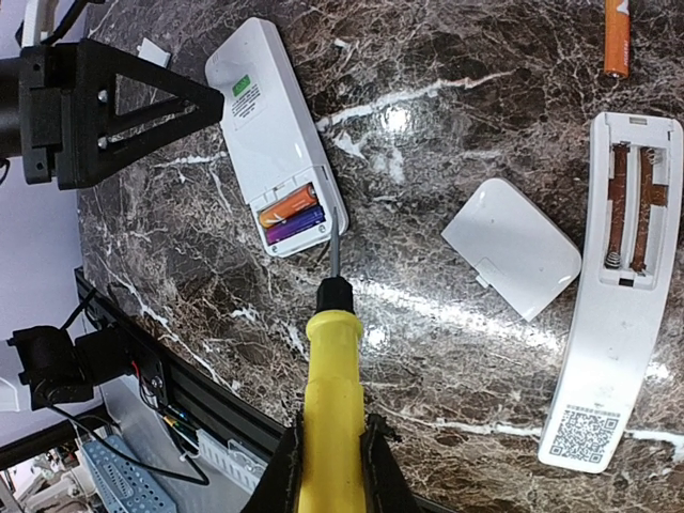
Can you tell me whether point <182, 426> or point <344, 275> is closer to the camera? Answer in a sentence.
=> Of point <182, 426> and point <344, 275>, the camera is closer to point <344, 275>.
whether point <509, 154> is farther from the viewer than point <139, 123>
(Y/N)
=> N
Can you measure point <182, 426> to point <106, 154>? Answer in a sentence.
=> Measured point to point, point <182, 426> and point <106, 154> are 13.3 in apart.
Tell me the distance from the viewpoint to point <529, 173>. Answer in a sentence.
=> Looking through the camera, point <529, 173> is about 5.2 in away.
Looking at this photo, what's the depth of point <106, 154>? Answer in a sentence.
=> The depth of point <106, 154> is 5.7 in.
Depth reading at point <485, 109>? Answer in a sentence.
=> Seen from the camera, point <485, 109> lies at a depth of 5.4 in.
